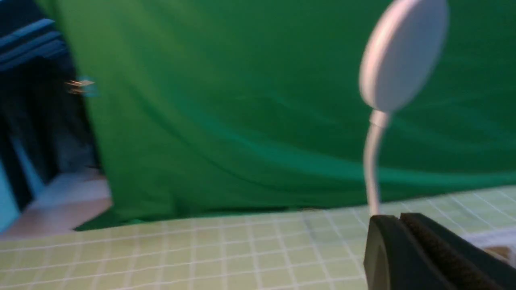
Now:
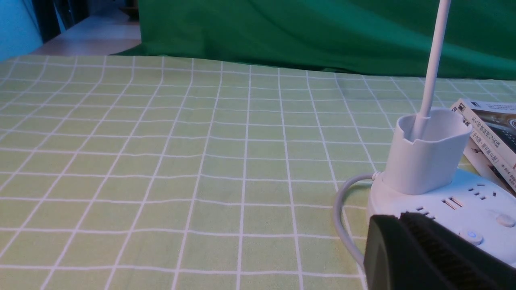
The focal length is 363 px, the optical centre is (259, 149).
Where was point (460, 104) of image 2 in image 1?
hidden
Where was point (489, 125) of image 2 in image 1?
hidden
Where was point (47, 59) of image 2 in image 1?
[20, 243]
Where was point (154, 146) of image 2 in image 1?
out of view
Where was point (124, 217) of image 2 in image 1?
out of view
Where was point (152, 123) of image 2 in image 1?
out of view
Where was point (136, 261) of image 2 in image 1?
out of view
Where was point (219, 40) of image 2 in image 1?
[189, 199]
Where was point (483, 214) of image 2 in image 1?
out of view
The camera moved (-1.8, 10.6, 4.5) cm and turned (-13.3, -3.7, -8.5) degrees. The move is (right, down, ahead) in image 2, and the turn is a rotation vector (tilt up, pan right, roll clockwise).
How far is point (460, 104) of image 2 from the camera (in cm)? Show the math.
In image 1: hidden, so can't triangulate
Depth by eye: about 46.7 cm
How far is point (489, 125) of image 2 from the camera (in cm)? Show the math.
In image 1: hidden, so can't triangulate
Depth by eye: about 41.4 cm
